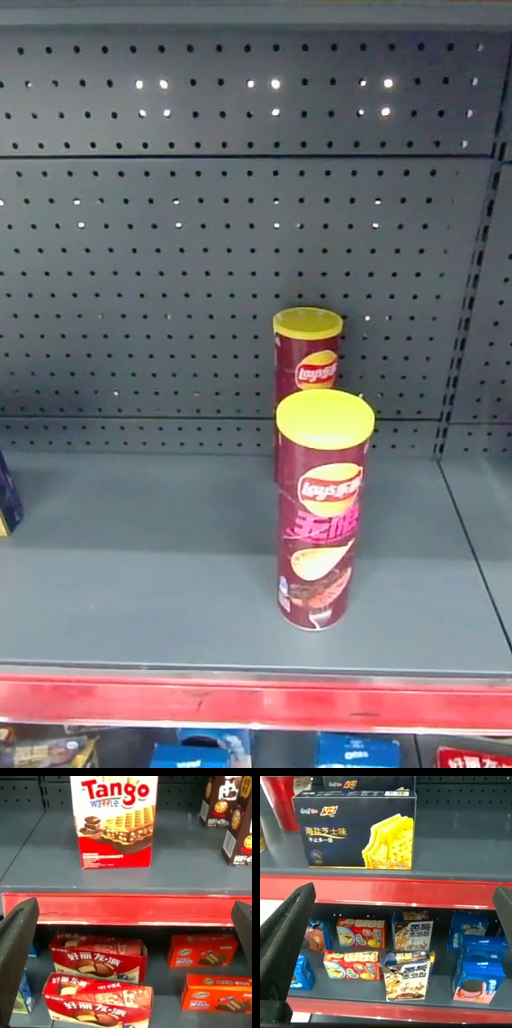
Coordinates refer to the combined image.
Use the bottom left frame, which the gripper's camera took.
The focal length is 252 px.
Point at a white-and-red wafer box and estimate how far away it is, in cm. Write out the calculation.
Pixel: (113, 821)
Opposite edges: (75, 822), (154, 822)
Span in the image = 154 - 75 = 79 px
Actual span ≈ 9.5 cm
Distance = focal length * actual span / span in the image = 252 * 9.5 / 79 = 30.3 cm
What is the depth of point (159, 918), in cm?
30.4
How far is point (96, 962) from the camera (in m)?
0.622
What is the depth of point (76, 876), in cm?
32.3
